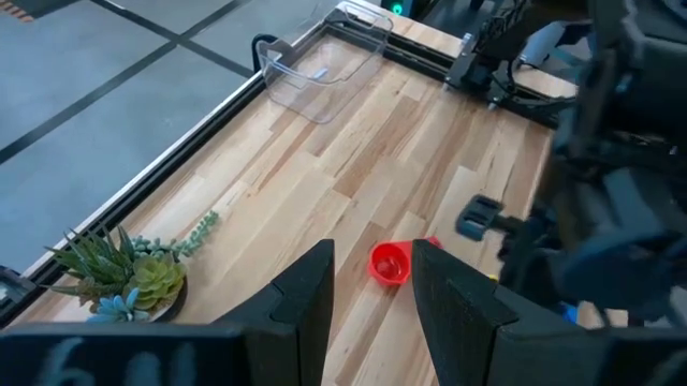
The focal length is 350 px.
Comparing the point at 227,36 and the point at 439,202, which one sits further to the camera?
the point at 227,36

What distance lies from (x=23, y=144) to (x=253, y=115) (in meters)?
1.59

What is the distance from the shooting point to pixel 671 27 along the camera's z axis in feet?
0.73

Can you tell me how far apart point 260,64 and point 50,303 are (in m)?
0.51

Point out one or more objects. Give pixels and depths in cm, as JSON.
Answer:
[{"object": "red cup", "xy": [391, 263], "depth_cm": 51.2}]

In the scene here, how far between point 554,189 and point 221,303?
415 mm

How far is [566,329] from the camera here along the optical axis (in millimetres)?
58

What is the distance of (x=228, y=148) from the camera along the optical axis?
0.61 metres

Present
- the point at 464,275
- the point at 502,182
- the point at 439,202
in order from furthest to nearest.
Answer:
the point at 502,182
the point at 439,202
the point at 464,275

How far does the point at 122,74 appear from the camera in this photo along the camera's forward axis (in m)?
1.87

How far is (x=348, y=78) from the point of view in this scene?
0.66 metres

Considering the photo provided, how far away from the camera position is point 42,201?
1.43 meters

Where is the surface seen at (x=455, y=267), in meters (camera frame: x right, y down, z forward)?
(0.027, 0.018, 0.085)

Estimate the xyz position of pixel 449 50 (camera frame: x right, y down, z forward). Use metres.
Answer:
(0.245, -0.344, 0.820)

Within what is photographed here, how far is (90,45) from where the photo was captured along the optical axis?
6.459 ft

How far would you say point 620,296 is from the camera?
0.21 metres

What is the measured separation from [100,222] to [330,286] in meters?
0.54

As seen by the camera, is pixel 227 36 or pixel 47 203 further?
pixel 227 36
